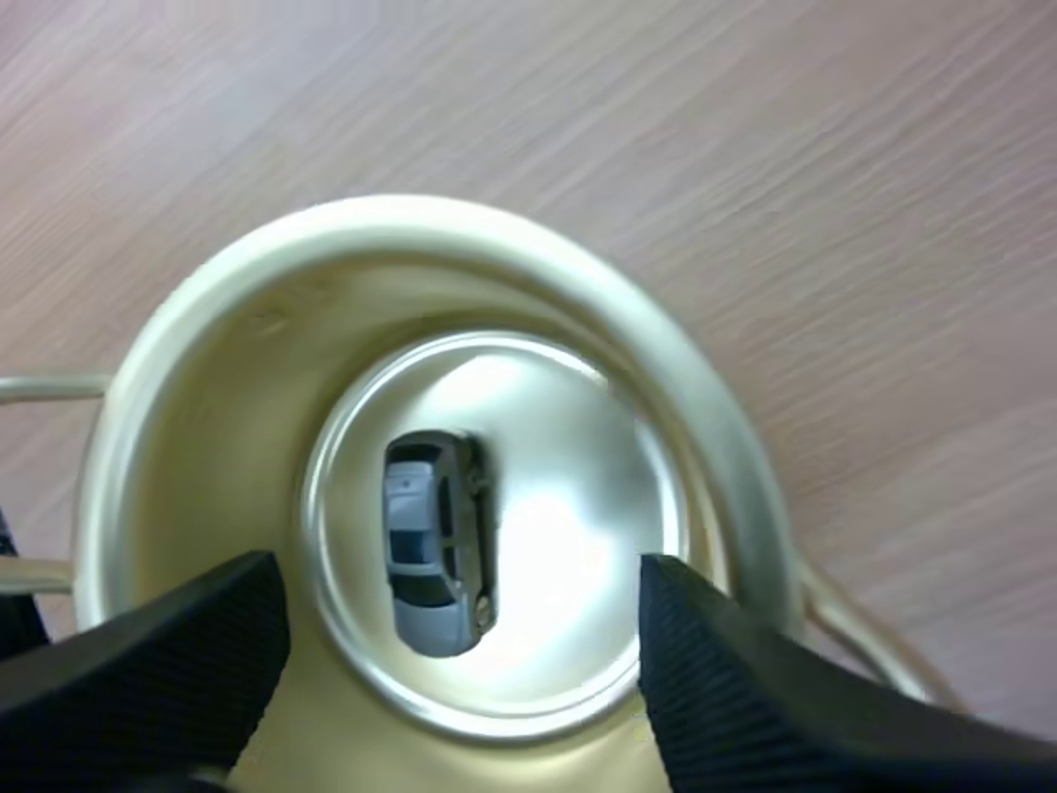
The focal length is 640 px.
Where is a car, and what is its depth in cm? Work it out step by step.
Pixel: (435, 542)
Endpoints: (431, 431), (441, 655)
Apparent span = √((441 − 431)² + (655 − 431)²) = 224 px
True span ≈ 6.4 cm
Distance = focal length × true span / apparent span = 640 × 6.4 / 224 = 18.3 cm
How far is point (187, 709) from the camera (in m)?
0.085
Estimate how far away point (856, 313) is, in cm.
16.4
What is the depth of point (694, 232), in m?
0.175
